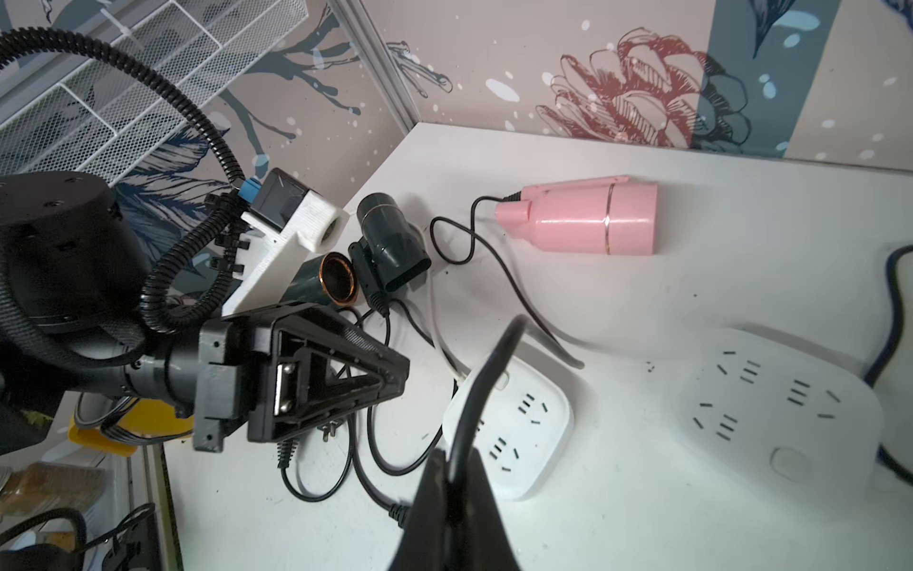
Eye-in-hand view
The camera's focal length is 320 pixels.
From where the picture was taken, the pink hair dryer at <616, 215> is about 299 millimeters away.
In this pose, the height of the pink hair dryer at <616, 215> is 67 millimeters.
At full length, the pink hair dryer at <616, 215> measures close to 152 millimeters.
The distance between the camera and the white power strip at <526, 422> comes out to 272 millimeters.
